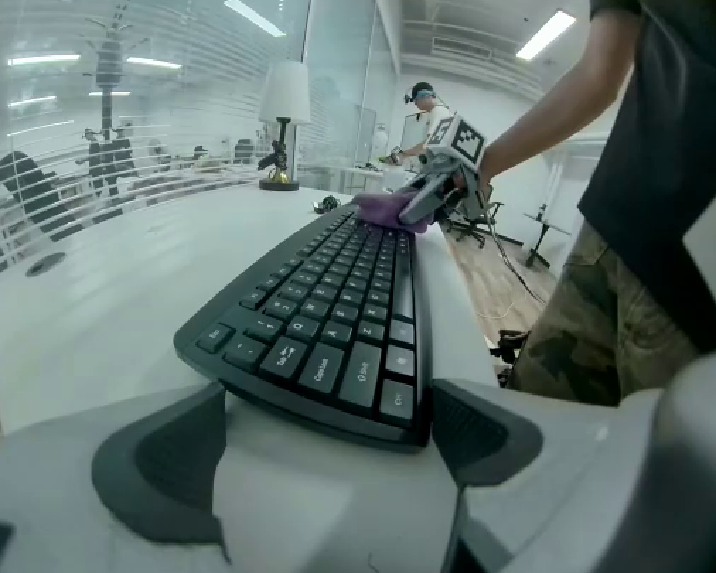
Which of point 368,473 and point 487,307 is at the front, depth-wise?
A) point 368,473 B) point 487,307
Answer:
A) point 368,473
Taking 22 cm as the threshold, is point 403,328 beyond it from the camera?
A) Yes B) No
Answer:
B) No
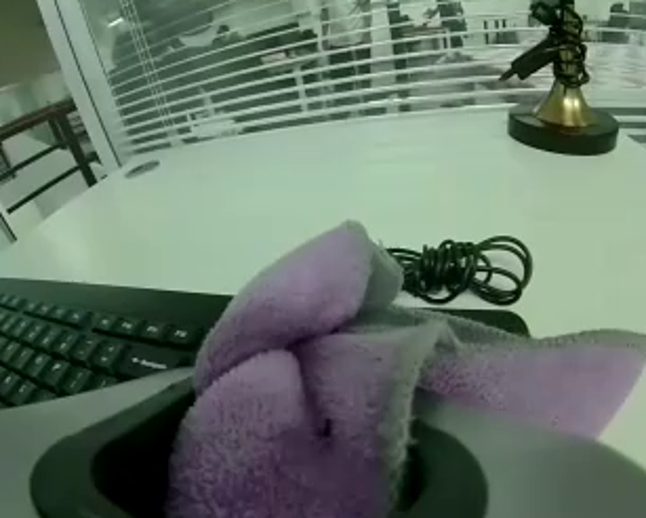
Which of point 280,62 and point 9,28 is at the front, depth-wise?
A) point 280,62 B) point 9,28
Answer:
A) point 280,62
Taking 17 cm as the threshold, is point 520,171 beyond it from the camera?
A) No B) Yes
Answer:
B) Yes
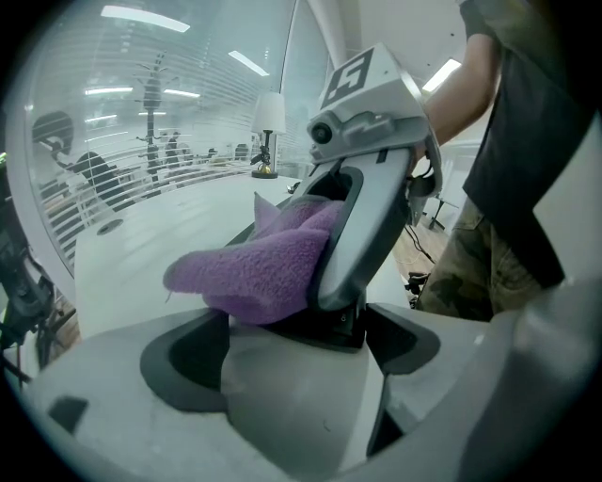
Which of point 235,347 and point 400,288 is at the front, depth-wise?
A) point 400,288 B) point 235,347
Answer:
B) point 235,347
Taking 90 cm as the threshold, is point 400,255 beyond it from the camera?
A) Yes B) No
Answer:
A) Yes
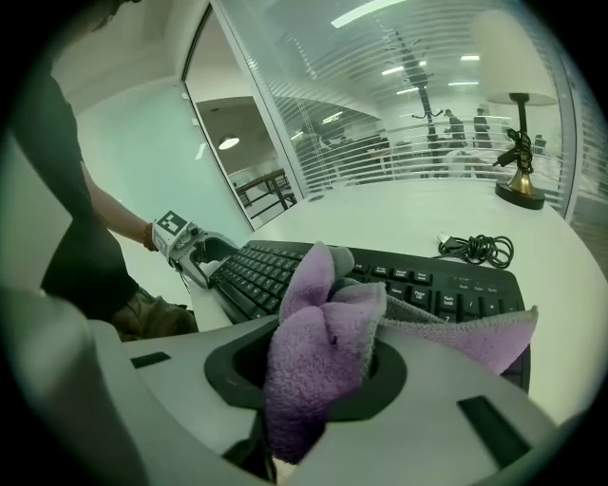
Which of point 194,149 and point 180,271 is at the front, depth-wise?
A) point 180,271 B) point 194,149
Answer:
A) point 180,271
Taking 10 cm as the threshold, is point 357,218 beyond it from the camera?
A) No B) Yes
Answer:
B) Yes
